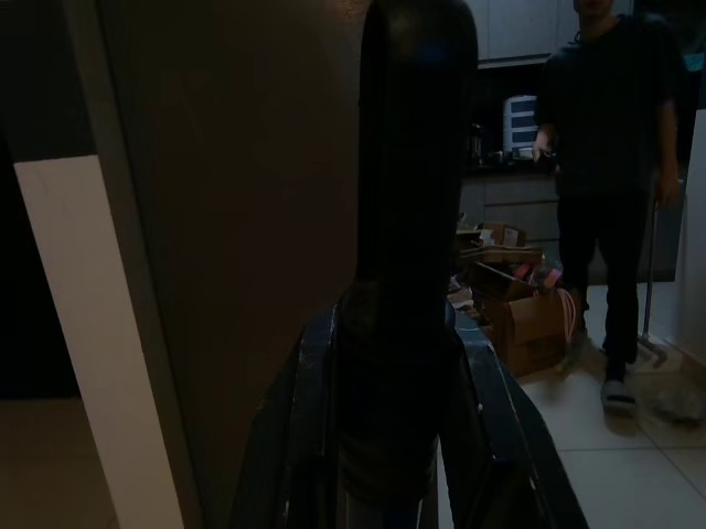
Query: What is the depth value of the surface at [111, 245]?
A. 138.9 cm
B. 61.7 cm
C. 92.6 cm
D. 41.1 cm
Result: B
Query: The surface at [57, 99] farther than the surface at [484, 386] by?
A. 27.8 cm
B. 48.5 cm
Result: B
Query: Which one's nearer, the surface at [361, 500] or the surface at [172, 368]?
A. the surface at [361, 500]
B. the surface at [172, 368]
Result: A
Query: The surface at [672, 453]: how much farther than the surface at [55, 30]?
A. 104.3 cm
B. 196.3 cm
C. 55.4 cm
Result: C
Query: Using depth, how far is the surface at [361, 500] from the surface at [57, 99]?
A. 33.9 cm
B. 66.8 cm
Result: B
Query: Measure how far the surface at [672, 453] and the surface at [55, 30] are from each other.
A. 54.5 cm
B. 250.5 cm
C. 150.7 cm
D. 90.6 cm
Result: C
